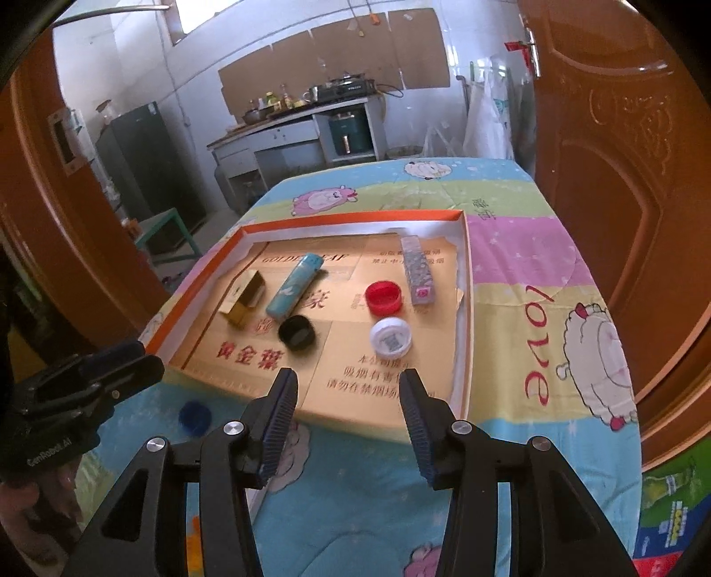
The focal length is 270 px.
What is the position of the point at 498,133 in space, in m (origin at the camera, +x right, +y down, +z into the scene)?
(0.693, -0.798, 0.961)

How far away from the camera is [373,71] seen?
4.608 ft

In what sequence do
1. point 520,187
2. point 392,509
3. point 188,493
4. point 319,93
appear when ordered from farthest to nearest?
point 319,93 > point 520,187 > point 188,493 > point 392,509

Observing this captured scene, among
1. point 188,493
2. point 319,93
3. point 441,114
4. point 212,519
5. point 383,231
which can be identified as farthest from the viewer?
point 441,114

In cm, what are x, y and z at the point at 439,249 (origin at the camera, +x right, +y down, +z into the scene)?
(9.1, -5.6, 26.6)

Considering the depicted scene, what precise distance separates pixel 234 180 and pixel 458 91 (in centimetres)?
178.4

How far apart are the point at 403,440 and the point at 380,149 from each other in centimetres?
175.1

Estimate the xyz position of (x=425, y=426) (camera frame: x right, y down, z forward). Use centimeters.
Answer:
(2.4, 3.9, 7.9)

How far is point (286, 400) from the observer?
10.0 cm

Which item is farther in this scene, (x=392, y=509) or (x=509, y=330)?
(x=509, y=330)

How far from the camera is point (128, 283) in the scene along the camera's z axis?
0.285 metres

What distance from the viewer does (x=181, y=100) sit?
1718 mm

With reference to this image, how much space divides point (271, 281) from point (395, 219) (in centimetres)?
15.4

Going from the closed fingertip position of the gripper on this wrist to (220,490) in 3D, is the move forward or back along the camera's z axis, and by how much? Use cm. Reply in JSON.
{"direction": "back", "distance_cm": 7.9}

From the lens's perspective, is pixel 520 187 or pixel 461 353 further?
pixel 520 187

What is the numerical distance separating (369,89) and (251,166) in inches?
38.22

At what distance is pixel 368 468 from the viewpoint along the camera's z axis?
0.147 metres

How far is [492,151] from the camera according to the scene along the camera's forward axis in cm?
103.6

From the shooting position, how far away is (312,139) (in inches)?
57.53

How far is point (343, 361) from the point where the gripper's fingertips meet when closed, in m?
0.078

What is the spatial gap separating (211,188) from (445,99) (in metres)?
2.325

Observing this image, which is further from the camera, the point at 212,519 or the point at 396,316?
the point at 396,316

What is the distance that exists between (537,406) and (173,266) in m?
2.168

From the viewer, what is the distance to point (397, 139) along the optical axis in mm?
1706

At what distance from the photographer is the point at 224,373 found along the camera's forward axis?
0.226 meters

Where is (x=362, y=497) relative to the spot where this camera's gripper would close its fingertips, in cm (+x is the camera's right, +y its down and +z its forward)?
(0.6, 7.9, 0.6)

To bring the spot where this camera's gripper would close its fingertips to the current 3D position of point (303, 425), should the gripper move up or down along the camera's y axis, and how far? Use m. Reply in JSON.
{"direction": "down", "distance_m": 0.049}
